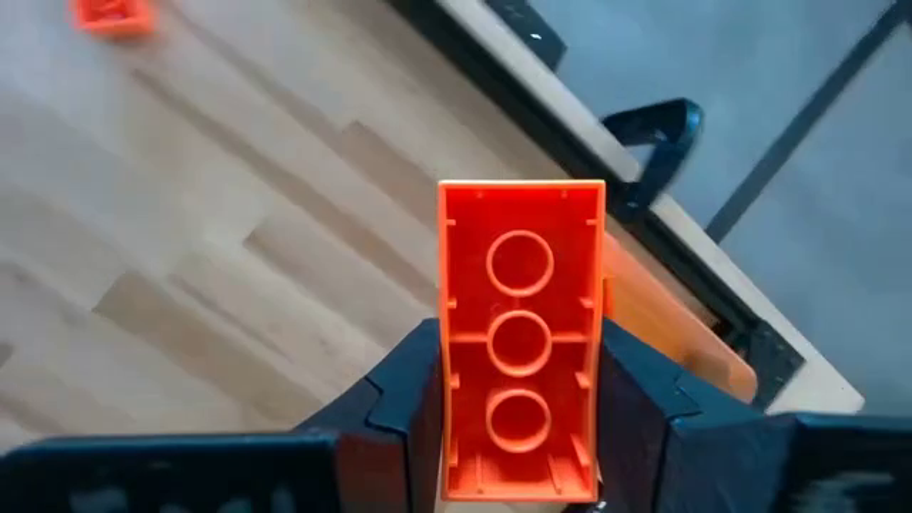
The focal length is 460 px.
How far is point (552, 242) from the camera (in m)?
0.090
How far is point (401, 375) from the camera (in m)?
0.076
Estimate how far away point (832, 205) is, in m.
1.462
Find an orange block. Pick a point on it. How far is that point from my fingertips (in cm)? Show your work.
Where the fingertips would meet: at (510, 335), depth ≈ 10.9 cm
Orange block: at (520, 227), depth ≈ 9.0 cm
Forward = object depth − fingertip depth = 9.0 − 10.9 = -1.9 cm
Right of the fingertips ≈ 0.0 cm
Down from the fingertips ≈ -2.4 cm
Distance = √(forward² + right² + down²) = √((-1.9)² + 0.0² + (-2.4)²) = 3.1 cm
